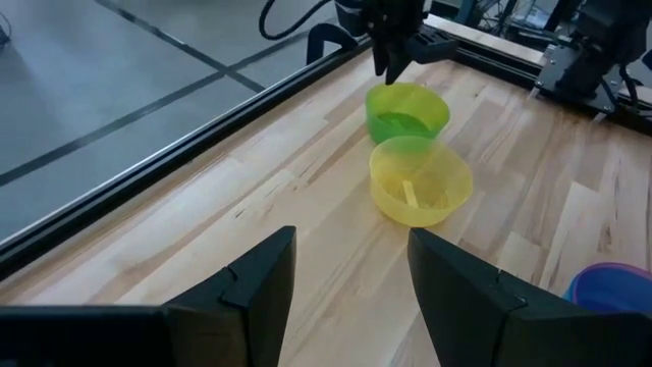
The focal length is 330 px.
How far is the yellow plastic bowl at <422, 176> from my fingertips?
=> about 33.5 cm
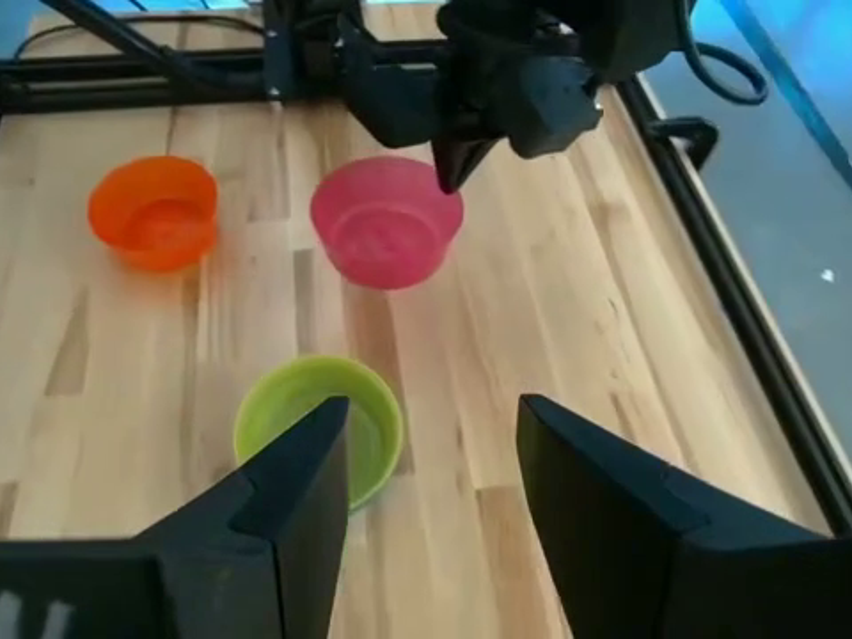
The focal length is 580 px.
How far is the green bowl at <318, 378> from my fingertips?
=> about 33.5 cm
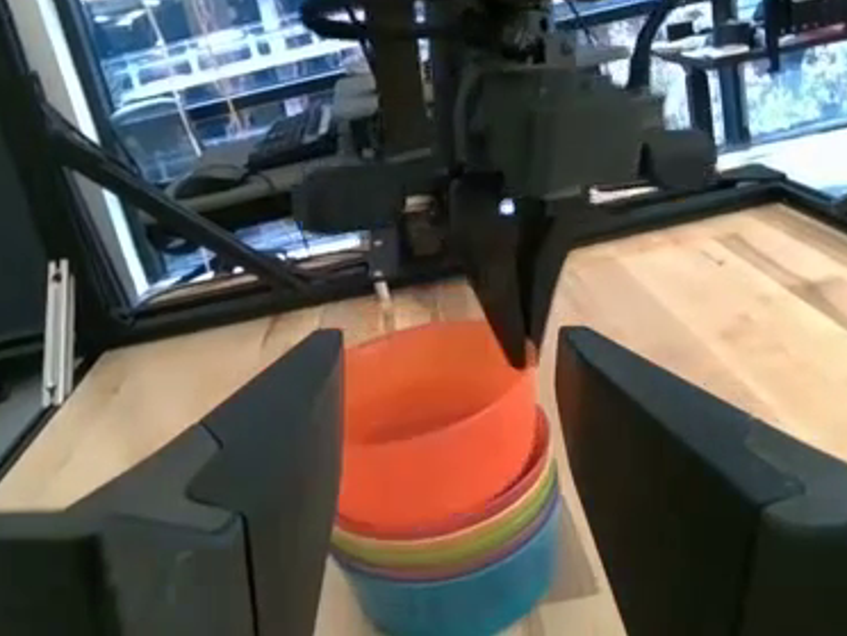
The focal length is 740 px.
How far is the teal blue bowl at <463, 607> from my fingertips?
=> about 24.7 cm
